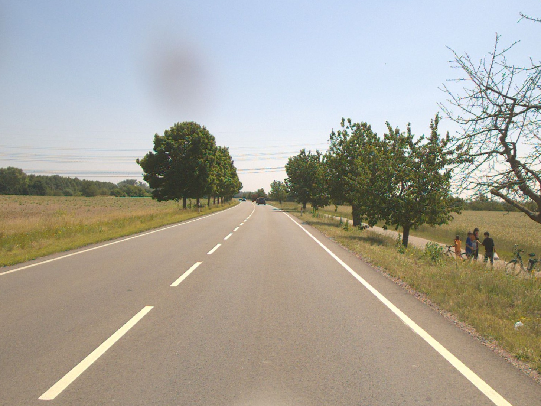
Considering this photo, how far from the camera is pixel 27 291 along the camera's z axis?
9761 millimetres

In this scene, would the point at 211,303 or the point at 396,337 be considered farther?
the point at 211,303

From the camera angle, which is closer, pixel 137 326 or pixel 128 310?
pixel 137 326

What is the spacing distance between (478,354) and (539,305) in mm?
3898

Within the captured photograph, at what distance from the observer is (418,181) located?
2430 cm

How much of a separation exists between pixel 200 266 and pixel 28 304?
519 centimetres

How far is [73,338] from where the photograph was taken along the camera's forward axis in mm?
6563

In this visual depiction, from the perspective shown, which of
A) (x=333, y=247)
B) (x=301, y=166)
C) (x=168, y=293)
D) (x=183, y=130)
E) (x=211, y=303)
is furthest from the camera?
(x=301, y=166)

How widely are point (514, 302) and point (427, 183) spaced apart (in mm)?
15673

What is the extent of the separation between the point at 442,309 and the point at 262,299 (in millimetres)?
2667

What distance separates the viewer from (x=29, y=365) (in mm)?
5584

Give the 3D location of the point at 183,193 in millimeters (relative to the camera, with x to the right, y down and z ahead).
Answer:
(-9559, -994, 66643)

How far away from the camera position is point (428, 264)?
15.3 m

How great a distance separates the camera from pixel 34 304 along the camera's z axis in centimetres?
847

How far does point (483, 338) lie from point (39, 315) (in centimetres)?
547

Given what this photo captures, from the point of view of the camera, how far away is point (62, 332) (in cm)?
682

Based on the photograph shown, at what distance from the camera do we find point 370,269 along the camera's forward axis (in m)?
13.1

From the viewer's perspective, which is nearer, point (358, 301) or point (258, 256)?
point (358, 301)

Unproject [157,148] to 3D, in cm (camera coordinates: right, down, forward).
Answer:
(-1264, -578, 6746)

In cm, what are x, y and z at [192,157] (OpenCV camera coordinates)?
(-867, -479, 6699)

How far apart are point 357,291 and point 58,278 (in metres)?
5.52

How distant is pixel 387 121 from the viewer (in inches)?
1072

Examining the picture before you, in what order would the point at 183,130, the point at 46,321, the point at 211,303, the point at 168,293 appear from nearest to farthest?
the point at 46,321, the point at 211,303, the point at 168,293, the point at 183,130
